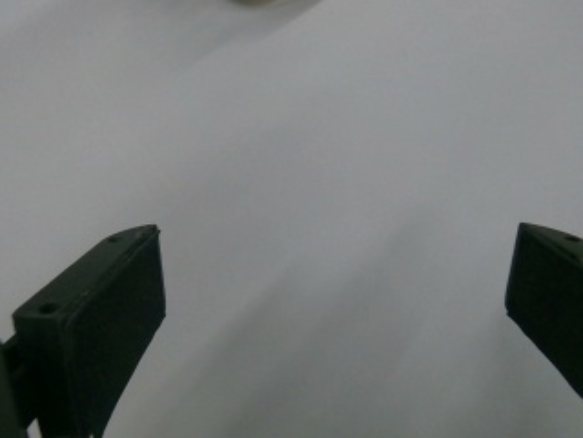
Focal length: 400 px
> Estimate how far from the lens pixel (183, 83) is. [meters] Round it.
0.19
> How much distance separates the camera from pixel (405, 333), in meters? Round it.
0.13
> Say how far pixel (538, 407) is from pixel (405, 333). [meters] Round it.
0.04
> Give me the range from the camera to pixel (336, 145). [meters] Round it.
0.17
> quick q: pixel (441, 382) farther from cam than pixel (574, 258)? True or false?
true
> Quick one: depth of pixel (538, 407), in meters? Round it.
0.11
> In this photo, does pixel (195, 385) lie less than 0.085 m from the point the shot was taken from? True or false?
false
